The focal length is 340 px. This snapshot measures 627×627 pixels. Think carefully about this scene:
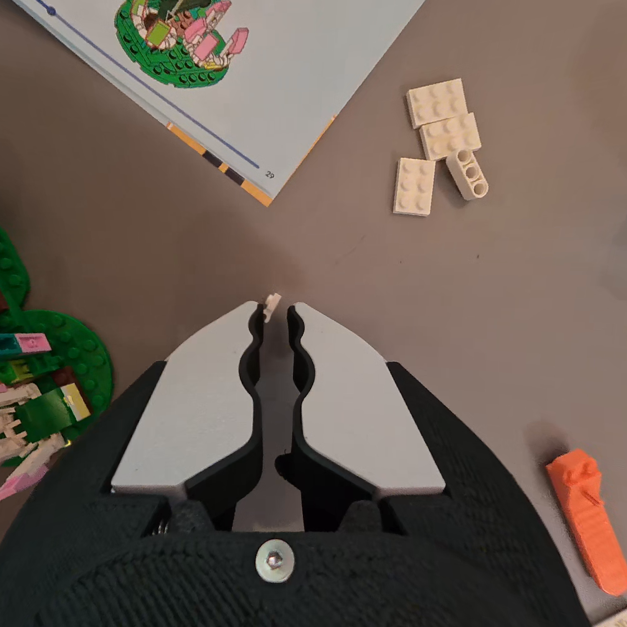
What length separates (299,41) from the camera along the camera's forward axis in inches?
6.23

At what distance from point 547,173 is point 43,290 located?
24.0 centimetres

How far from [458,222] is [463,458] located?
125mm

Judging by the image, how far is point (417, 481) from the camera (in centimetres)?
6.6

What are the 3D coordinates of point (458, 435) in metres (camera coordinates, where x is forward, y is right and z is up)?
(0.077, 0.031, -0.027)

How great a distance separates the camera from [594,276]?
176 millimetres

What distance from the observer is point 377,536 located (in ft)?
0.172

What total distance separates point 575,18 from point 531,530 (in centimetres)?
22.1

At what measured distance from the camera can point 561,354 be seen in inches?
6.83

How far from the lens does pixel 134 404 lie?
0.248 feet

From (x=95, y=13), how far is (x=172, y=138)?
0.196ft

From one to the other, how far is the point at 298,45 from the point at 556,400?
20.4 cm

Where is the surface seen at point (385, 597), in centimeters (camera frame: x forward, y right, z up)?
(4.6, 0.9, -3.9)

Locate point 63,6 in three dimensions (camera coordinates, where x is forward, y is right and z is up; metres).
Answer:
(0.139, -0.108, 0.131)

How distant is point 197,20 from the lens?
15.2 centimetres

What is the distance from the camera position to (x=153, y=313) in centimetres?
14.9

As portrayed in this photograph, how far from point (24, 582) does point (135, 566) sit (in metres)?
0.018

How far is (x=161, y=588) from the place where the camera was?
1.69 inches
